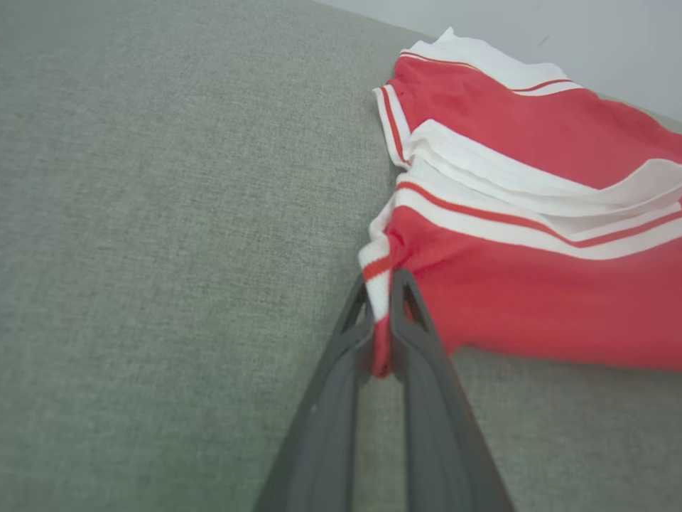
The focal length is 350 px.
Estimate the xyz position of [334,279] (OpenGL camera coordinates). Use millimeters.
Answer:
(-3, -9, -142)

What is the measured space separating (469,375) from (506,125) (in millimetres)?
167

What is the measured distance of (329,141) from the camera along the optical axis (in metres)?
0.185

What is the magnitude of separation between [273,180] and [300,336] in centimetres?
7.5

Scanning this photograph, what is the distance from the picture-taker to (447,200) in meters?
0.158

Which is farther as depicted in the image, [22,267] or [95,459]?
[22,267]

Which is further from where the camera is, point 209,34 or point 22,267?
point 209,34

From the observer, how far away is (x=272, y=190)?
16.1 cm

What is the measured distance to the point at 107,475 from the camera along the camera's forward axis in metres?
0.100

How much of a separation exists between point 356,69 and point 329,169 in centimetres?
10.7

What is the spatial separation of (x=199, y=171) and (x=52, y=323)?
79mm

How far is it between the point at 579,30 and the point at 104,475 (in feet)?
2.243

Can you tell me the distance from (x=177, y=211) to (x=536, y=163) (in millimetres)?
190

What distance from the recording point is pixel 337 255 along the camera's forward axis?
5.81 inches

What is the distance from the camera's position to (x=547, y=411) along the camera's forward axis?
4.96 inches

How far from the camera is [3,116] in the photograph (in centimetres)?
16.3

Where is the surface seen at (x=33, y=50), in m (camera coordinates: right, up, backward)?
(-0.166, 0.111, -0.198)

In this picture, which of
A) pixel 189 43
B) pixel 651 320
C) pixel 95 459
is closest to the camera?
pixel 95 459

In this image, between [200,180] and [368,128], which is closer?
[200,180]

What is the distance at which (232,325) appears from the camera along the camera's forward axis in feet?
0.417

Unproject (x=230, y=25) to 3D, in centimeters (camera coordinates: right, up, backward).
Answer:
(-7.6, 16.0, -25.1)

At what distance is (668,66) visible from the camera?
1.594ft

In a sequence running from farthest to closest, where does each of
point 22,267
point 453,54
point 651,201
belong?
1. point 453,54
2. point 651,201
3. point 22,267
